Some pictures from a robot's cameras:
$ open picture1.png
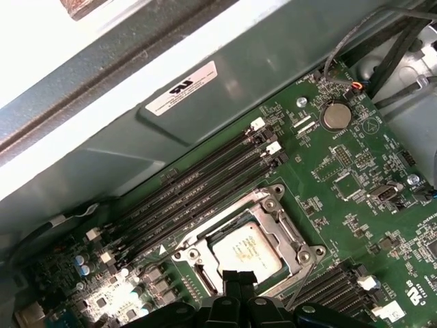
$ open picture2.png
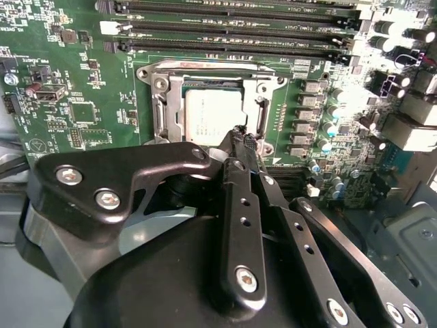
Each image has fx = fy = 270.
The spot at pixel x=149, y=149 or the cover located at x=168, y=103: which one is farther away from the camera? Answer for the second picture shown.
The cover located at x=168, y=103
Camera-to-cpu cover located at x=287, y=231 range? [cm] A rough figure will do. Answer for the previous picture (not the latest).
20cm
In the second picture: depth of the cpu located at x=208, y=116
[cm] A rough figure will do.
19cm
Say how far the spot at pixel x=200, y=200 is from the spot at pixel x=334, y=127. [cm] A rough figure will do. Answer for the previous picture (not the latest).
11cm
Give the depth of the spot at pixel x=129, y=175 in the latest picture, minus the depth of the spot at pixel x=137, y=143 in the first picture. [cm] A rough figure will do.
-4cm
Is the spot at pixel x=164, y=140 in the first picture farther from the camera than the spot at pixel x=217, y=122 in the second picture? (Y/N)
N
